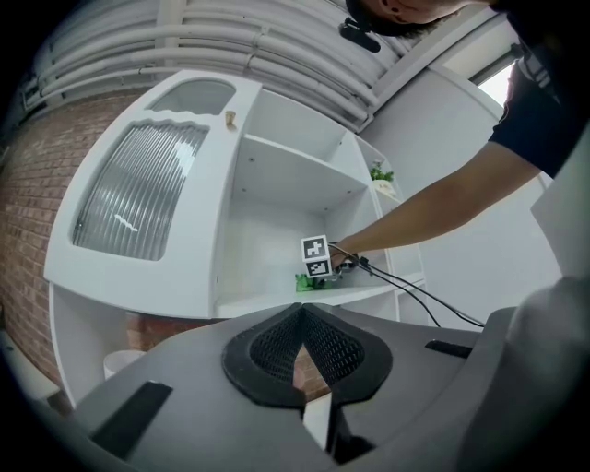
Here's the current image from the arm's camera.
For this image, determine the depth of the surface at (290, 138). Answer in a sentence.
Relative to the camera, the surface at (290, 138) sits at a depth of 54.9 centimetres.

Give me the depth of the surface at (171, 241). Answer in a sentence.
From the viewpoint of this photo, the surface at (171, 241) is 13.0 centimetres away.

From the camera, how far is the surface at (334, 231)? Answer in a sentence.
The estimated depth of the surface at (334, 231) from the camera is 54.9 centimetres.

